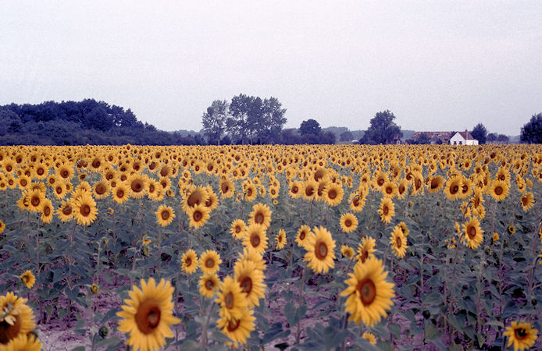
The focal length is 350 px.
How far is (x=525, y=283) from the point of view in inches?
186

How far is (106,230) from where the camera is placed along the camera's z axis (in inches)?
251

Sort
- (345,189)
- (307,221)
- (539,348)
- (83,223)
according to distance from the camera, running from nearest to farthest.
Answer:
1. (539,348)
2. (83,223)
3. (307,221)
4. (345,189)

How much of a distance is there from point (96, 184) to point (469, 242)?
6.12 metres

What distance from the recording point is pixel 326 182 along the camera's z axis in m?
6.48

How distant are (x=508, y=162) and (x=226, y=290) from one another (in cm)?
1421

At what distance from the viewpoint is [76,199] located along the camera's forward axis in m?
5.07

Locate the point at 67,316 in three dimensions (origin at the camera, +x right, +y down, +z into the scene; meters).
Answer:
(-2.83, 1.96, 4.90)

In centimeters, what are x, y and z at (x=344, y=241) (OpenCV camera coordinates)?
(117, 105, 559)

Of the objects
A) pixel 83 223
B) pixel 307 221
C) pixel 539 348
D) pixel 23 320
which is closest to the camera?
pixel 23 320

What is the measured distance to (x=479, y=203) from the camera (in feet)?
18.6

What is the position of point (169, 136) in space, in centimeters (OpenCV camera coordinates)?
(-1449, -561, 5019)

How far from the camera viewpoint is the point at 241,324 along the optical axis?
2.15 metres

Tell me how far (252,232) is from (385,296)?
1980mm

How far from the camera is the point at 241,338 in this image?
6.82 feet

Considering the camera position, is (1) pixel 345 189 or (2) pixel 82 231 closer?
(2) pixel 82 231

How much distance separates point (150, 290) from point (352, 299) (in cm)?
114

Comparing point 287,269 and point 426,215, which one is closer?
point 287,269

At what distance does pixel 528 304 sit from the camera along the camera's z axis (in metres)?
3.82

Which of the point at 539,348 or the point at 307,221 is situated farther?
the point at 307,221

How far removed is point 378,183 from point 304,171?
3250mm

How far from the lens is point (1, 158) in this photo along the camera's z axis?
1098 cm

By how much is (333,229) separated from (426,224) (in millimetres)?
1816
